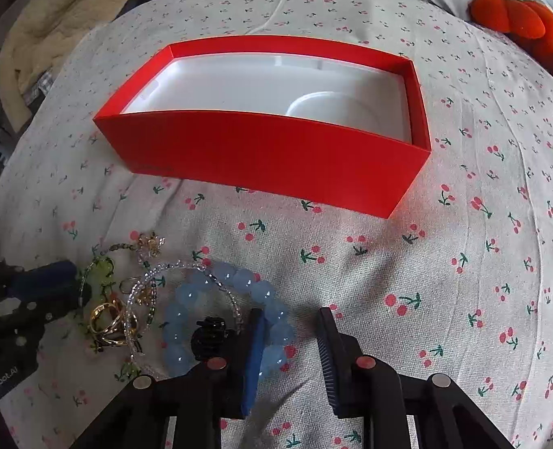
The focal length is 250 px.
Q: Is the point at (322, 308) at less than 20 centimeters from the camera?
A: Yes
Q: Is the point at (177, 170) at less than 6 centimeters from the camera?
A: No
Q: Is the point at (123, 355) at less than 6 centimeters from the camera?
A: No
